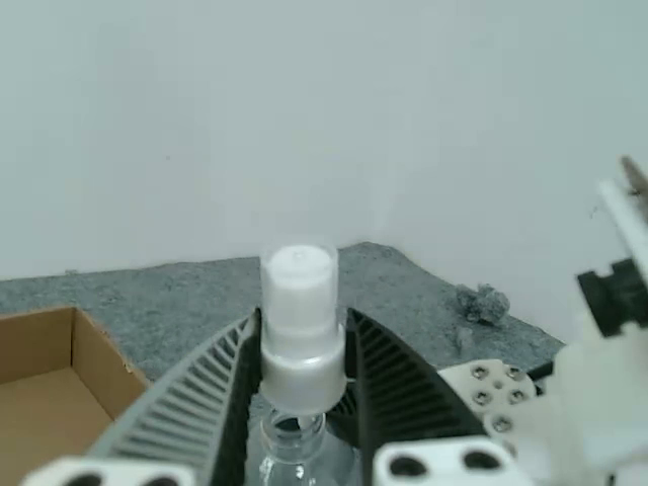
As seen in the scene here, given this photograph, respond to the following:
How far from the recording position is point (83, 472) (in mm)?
69

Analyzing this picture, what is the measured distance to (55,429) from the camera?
30.3 centimetres

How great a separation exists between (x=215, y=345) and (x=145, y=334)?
346mm

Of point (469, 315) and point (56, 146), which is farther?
point (469, 315)

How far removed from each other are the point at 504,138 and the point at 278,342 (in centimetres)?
65.2

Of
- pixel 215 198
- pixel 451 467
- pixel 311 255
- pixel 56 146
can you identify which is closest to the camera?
pixel 451 467

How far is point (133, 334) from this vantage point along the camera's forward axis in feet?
1.366

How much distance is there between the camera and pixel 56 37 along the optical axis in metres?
0.462

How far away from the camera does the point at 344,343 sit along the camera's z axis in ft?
0.398

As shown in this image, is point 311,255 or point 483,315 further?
point 483,315

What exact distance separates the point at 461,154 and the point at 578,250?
0.744ft

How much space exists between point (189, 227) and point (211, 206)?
0.042m

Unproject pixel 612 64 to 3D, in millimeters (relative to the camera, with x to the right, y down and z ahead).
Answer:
(353, -221, 556)

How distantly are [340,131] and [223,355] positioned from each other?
2.232ft

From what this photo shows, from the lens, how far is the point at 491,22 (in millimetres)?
670

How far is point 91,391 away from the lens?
345 mm

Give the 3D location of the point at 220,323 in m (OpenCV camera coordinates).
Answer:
(-0.105, 0.079, 0.467)

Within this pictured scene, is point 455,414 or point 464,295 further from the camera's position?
point 464,295

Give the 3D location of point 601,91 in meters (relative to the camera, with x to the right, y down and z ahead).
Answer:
(0.350, -0.193, 0.574)

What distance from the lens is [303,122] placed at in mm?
695

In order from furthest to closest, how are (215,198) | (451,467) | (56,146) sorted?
(215,198)
(56,146)
(451,467)

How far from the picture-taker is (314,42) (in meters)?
0.653

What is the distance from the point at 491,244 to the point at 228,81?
46.0 centimetres
